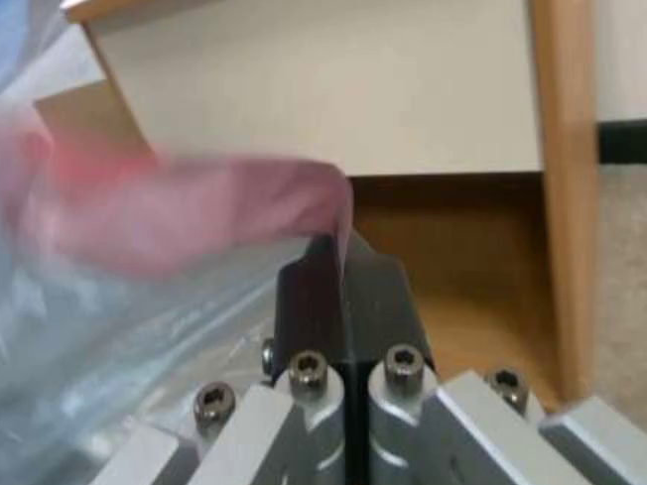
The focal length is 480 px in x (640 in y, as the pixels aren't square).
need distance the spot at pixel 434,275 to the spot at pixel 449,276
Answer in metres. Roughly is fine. 0.02
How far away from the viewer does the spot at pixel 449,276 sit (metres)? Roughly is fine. 0.59
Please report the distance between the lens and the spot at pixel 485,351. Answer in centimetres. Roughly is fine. 52
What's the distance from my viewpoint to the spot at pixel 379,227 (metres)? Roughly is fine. 0.68
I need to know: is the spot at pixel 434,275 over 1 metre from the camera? no
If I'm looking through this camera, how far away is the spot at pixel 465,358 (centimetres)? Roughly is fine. 52
